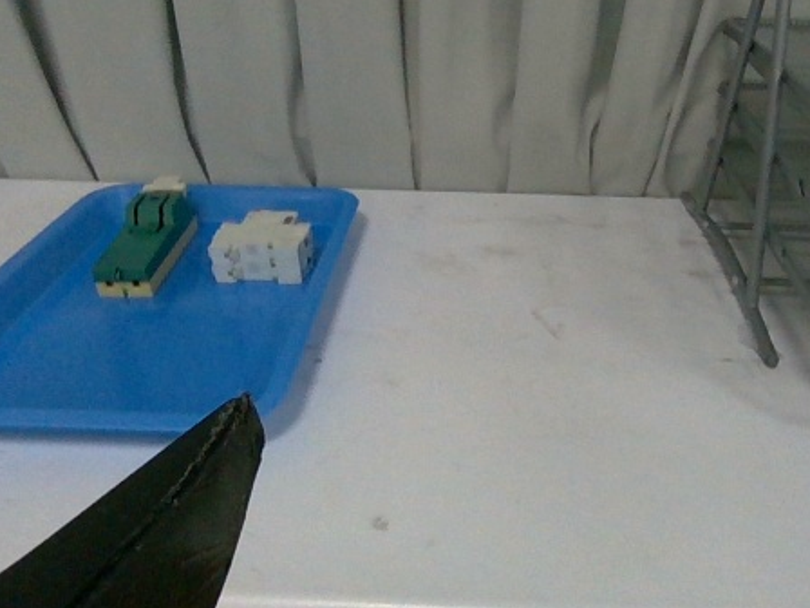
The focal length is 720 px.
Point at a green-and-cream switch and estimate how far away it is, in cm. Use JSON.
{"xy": [145, 243], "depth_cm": 60.8}
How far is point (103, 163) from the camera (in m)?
0.766
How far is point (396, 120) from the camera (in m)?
0.727
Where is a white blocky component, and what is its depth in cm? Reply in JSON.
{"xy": [263, 250], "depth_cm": 60.0}
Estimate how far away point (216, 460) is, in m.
0.085
